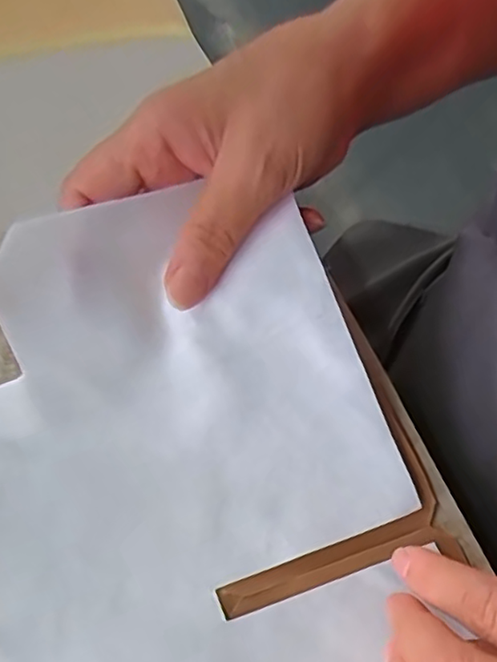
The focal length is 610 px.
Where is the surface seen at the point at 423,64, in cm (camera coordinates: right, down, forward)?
(8.1, -11.6, 30.7)

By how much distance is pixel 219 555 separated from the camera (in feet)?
0.76

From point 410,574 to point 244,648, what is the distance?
0.229 ft

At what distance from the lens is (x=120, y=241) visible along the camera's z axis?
0.876ft

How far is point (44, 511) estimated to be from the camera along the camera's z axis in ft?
0.79

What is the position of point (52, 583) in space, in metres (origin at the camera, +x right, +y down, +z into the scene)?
(-0.075, 0.096, 0.223)

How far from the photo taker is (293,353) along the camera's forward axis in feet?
0.86

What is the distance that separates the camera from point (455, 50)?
12.50 inches

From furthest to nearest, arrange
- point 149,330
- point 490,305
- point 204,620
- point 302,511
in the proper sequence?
point 490,305, point 149,330, point 302,511, point 204,620

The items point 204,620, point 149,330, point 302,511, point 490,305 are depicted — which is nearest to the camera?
point 204,620

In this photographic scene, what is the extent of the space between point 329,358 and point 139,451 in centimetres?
8.9

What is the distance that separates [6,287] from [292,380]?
0.385 ft

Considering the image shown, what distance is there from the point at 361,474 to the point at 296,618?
65 mm

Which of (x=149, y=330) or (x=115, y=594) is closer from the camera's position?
(x=115, y=594)

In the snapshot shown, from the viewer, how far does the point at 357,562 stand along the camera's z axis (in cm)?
23.4

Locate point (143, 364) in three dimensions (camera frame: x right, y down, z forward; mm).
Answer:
(-44, 16, 268)

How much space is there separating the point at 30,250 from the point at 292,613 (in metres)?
0.17

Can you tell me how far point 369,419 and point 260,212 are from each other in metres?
0.10

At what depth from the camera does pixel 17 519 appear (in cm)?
23.8

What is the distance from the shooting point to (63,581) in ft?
0.73

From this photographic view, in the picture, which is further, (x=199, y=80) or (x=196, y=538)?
(x=199, y=80)

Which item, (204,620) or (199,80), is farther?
(199,80)

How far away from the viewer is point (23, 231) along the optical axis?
24.7 centimetres
